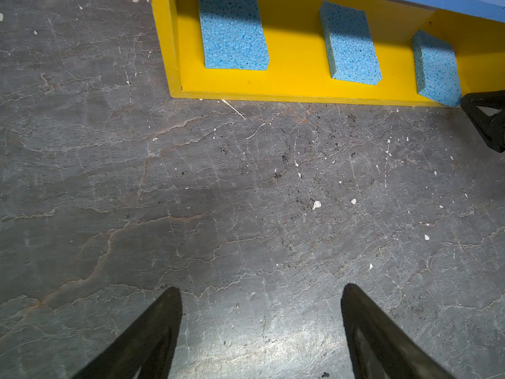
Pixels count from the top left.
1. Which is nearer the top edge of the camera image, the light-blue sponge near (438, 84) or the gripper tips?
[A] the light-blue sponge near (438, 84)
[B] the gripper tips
[A]
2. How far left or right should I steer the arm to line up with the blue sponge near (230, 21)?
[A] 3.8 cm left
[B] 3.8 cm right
[A]
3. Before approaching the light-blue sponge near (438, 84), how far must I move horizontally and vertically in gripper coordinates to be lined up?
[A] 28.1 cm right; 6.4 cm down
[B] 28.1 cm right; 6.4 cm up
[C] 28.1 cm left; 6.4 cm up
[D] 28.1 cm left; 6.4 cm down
[B]
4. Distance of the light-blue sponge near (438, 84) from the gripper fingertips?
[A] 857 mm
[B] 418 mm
[B]
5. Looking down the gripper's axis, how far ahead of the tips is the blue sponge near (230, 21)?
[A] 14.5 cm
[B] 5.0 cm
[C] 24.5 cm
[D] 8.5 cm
[C]
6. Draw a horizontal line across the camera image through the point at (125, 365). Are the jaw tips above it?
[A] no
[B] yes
[B]
